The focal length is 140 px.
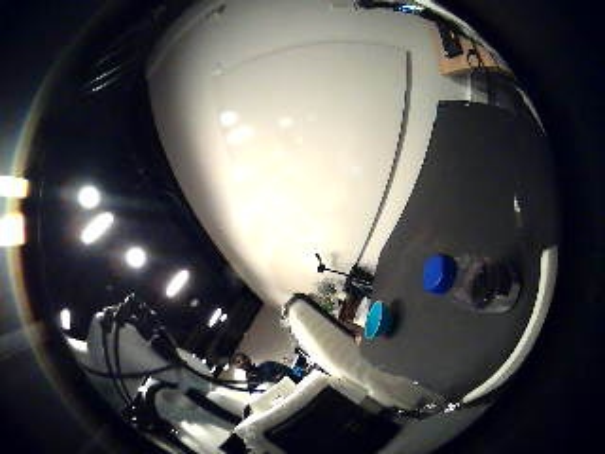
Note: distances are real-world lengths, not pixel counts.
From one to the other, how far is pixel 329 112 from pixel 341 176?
1.248ft

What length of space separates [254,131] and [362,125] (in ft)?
2.30

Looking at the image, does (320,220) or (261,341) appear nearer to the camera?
(320,220)

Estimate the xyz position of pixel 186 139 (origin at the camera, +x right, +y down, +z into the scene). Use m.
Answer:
(-1.306, -0.995, 1.297)

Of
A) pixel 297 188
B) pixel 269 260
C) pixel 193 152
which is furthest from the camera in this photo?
pixel 269 260

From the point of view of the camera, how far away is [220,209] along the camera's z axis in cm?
186.5

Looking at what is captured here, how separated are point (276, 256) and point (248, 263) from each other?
107.6 cm

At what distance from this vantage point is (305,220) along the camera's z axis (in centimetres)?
127.1

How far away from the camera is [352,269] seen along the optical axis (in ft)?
4.55

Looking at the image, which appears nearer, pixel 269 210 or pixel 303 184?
pixel 303 184

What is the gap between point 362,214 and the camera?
97.2cm

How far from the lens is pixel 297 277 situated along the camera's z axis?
2.11m

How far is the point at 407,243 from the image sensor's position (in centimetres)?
61.7

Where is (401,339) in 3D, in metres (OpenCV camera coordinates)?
(0.348, 0.386, 0.328)

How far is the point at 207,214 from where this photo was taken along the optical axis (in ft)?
7.21

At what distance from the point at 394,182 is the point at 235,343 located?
253.44 inches

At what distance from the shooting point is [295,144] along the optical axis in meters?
0.85

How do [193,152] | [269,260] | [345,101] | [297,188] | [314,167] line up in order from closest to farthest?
[345,101] → [314,167] → [297,188] → [193,152] → [269,260]

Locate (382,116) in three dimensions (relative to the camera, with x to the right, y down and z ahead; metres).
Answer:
(0.407, -0.509, 0.529)

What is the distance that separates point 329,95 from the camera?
1.842 feet

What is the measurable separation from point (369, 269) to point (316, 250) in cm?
56.9

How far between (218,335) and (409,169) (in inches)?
216.51

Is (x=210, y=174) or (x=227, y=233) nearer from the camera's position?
(x=210, y=174)
